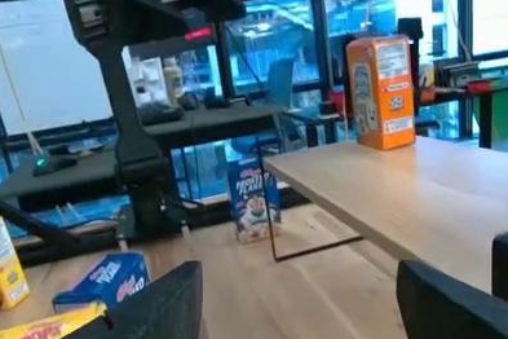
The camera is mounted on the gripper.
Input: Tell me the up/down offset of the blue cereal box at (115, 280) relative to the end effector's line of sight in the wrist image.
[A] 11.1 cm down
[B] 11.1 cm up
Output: A
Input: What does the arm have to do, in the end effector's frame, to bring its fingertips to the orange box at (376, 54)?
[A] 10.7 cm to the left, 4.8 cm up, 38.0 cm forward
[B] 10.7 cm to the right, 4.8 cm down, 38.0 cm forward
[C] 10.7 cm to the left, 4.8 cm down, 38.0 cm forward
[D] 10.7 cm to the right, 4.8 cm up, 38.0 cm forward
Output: D
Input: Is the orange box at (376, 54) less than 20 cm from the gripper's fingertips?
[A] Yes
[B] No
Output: B
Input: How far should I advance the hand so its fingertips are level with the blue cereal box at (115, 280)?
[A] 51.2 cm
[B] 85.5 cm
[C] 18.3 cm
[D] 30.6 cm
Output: C
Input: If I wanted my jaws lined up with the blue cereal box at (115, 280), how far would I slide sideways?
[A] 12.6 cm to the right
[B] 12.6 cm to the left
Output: B
